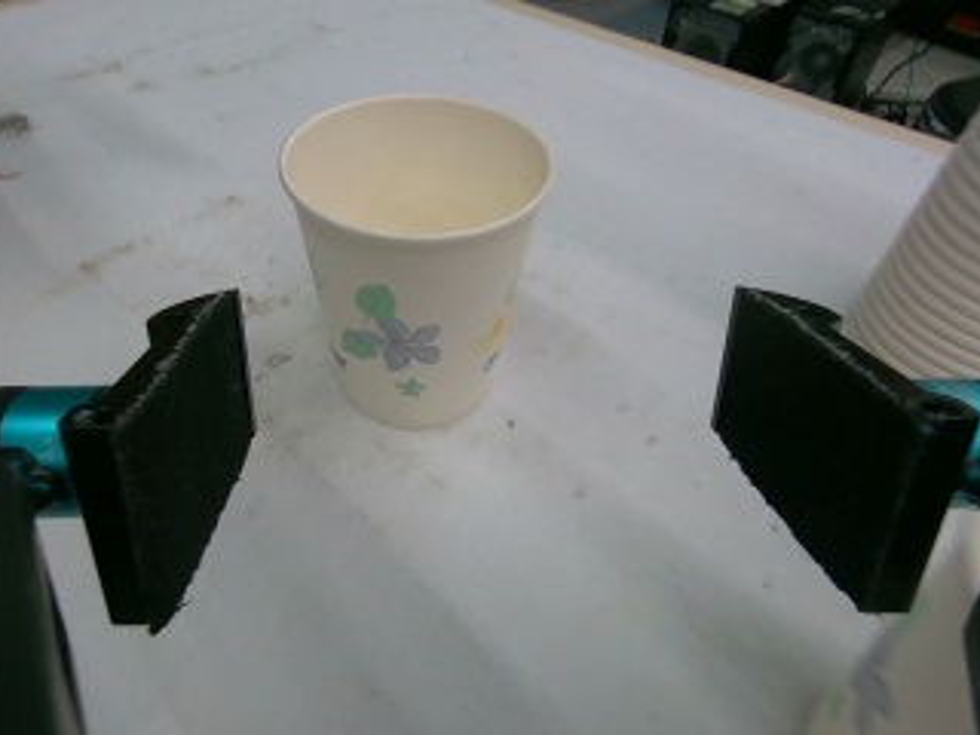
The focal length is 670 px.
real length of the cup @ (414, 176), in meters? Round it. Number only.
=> 0.10
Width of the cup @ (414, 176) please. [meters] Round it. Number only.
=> 0.06
